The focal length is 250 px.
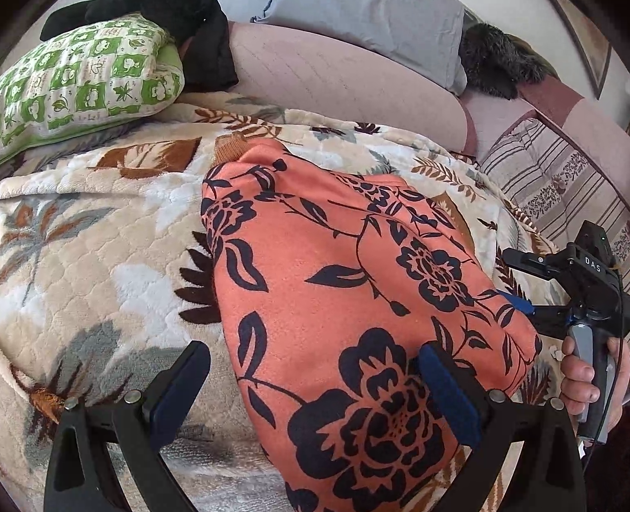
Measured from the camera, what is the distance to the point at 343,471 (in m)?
0.066

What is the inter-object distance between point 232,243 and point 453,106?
0.715 meters

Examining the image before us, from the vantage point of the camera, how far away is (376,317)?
108mm

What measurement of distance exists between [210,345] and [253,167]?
0.424 feet

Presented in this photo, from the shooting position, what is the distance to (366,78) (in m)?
0.414

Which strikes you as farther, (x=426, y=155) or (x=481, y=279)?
(x=426, y=155)

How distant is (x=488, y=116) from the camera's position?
59.2 centimetres

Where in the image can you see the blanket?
[81, 243]

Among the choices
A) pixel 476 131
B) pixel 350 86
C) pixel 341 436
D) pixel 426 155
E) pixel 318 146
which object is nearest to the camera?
pixel 341 436

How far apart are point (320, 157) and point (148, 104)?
24.7 centimetres

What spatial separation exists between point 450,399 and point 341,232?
10.7cm

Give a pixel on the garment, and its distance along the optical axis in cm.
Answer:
(354, 301), 11.1 cm

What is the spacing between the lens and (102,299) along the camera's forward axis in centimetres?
12.1

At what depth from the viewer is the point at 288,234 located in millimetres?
130

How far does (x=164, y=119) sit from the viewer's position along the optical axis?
30.0 centimetres

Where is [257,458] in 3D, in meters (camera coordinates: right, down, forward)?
(-0.028, 0.098, 0.090)

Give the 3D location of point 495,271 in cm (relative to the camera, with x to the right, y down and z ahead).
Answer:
(26.4, 1.9, 29.7)

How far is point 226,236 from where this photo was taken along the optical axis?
5.34 inches

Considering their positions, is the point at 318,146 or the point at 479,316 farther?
the point at 318,146
